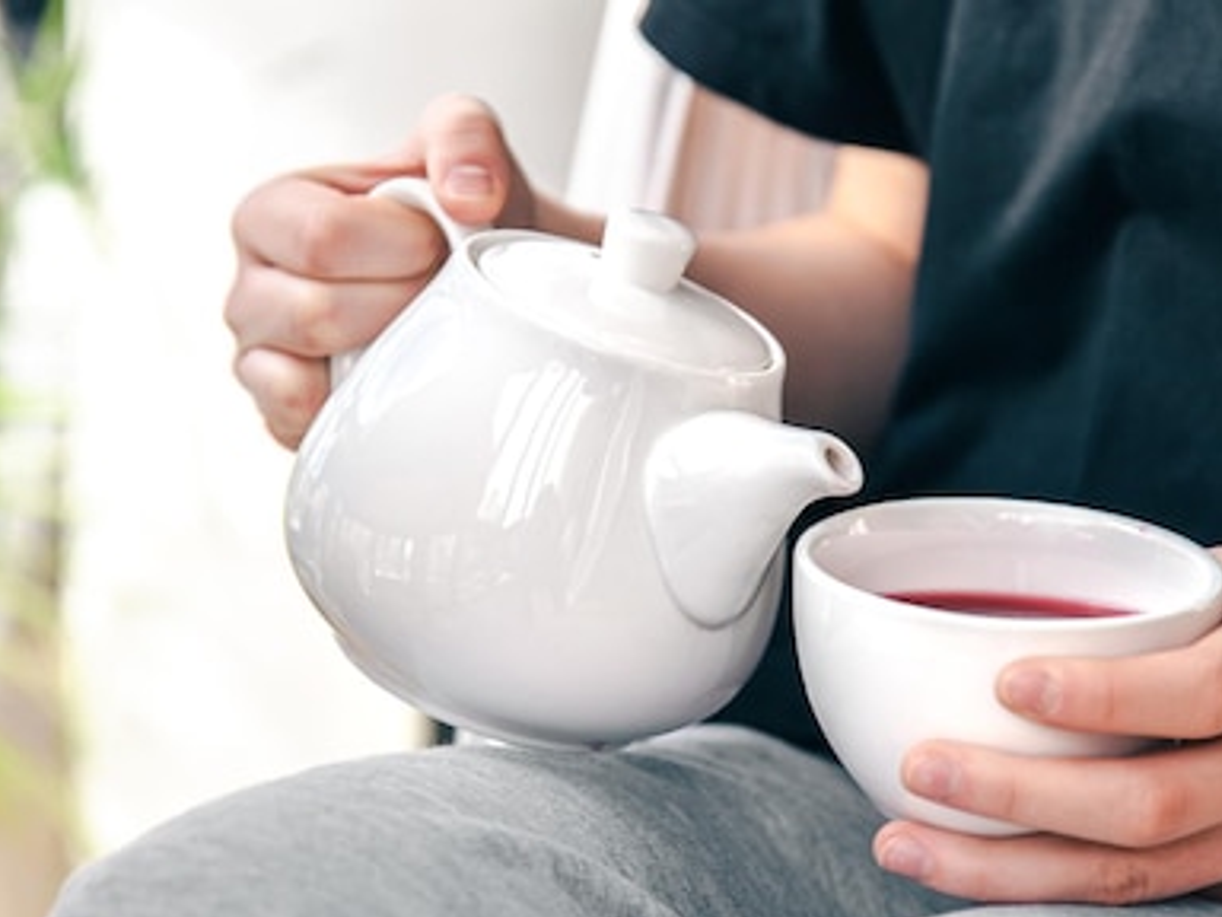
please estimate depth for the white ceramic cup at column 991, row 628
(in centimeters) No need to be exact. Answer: 85 centimeters
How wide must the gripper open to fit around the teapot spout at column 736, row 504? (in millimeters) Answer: 36 millimeters
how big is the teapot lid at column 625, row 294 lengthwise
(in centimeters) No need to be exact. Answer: 7 centimeters
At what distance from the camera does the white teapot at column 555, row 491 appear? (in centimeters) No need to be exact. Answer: 87 centimeters
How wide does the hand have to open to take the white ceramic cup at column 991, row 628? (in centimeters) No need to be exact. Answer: 10 centimeters
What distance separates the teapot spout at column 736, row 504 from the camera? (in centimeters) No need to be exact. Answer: 87 centimeters
